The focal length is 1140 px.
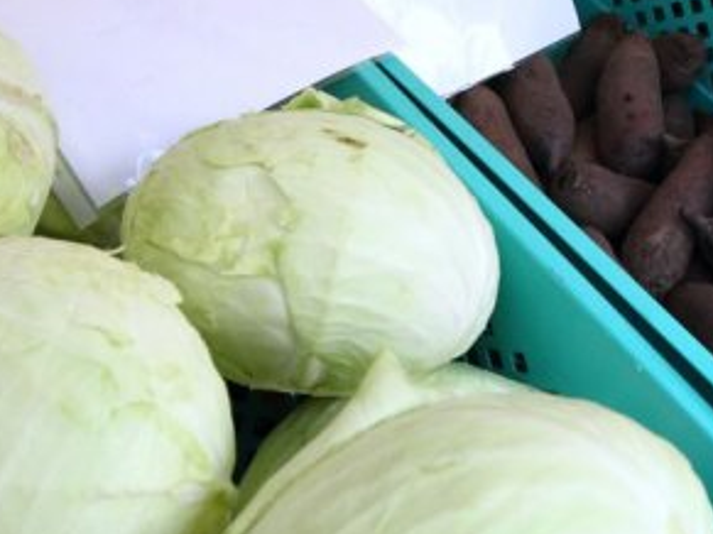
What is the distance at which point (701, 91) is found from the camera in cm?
142

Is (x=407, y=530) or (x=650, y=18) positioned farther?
(x=650, y=18)

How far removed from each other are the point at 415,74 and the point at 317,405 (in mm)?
391

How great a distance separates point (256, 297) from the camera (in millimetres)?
774

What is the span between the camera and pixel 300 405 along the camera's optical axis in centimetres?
88

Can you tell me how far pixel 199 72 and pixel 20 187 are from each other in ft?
0.80

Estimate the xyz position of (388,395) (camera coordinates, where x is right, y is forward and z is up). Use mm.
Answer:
(20, 685, -76)

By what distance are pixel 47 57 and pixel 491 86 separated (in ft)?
1.74

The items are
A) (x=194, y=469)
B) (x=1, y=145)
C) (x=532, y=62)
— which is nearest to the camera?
(x=194, y=469)

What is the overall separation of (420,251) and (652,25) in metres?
0.83

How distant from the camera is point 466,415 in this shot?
62 centimetres

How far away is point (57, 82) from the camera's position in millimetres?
961

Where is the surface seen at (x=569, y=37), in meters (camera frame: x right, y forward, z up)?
(0.27, 1.43, 0.29)

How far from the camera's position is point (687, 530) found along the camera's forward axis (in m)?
0.61

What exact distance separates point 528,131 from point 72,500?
753 millimetres

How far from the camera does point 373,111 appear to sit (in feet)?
2.94

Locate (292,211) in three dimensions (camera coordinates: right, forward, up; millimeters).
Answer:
(-40, 769, 37)

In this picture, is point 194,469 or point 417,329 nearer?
point 194,469

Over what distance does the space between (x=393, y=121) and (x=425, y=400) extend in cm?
27

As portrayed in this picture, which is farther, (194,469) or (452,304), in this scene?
(452,304)

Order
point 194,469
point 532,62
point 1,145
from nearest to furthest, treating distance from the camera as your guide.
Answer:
point 194,469 < point 1,145 < point 532,62

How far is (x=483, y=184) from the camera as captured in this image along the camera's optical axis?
979 mm

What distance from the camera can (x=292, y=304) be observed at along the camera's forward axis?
2.53ft
